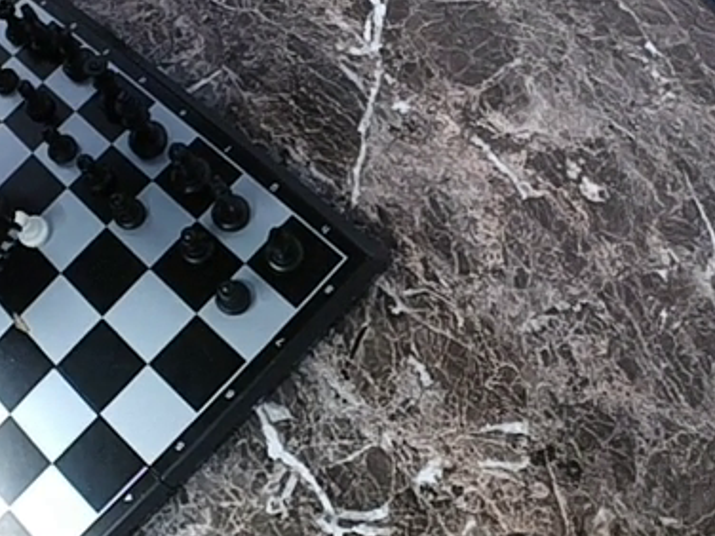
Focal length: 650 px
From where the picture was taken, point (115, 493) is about 260 millimeters away.
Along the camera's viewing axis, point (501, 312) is 307 millimeters out.
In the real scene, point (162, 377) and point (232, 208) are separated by 82 millimeters, point to point.
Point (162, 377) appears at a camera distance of 275 millimeters.
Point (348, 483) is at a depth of 282 millimeters.
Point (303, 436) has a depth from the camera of 287 millimeters.
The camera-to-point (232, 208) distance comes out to 290 millimeters.
